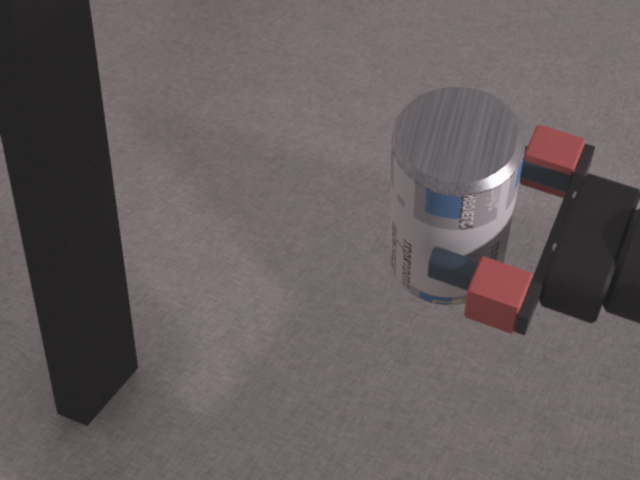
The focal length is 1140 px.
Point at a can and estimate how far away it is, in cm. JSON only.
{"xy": [452, 184], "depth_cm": 54.7}
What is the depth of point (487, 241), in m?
0.593
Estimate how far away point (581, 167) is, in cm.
61.0
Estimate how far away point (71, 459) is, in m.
1.602
